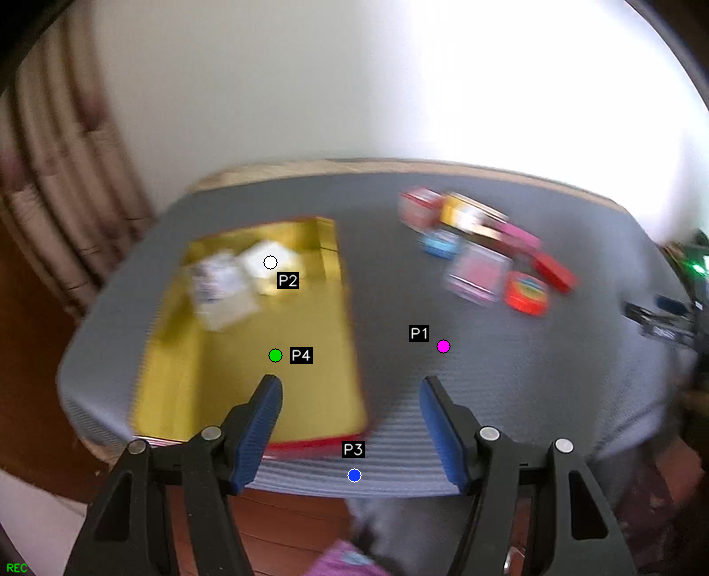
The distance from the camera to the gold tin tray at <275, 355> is 25 centimetres.
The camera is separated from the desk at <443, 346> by 25 centimetres.
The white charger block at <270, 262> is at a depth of 28 centimetres.
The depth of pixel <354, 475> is 18 centimetres.
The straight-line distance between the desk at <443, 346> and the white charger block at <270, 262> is 20 centimetres.
